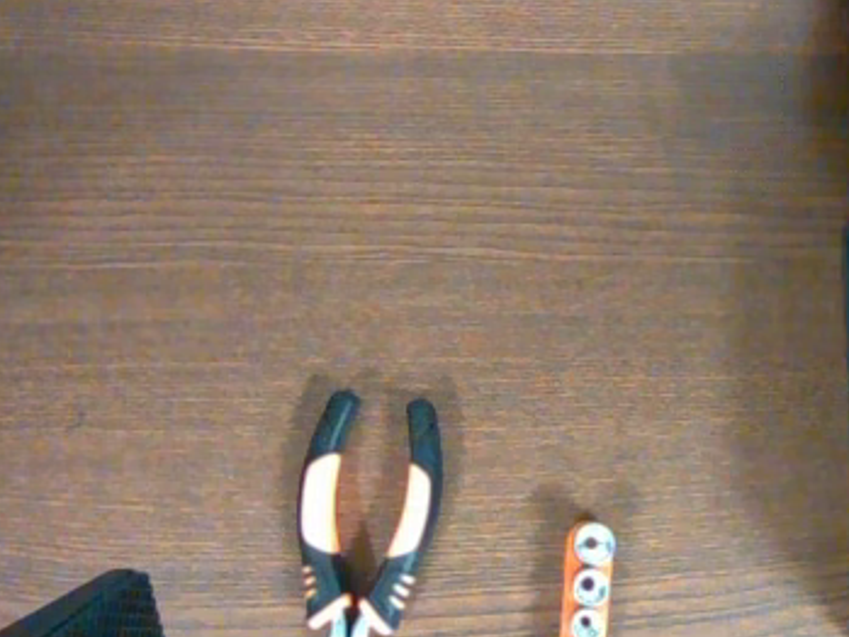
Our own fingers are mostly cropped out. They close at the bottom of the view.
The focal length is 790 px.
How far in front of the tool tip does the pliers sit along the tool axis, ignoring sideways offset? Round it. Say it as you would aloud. fifteen centimetres
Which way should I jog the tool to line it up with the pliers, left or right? left
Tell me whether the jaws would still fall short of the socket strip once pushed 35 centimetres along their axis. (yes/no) no
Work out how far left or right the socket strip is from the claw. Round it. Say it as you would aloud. right: two centimetres
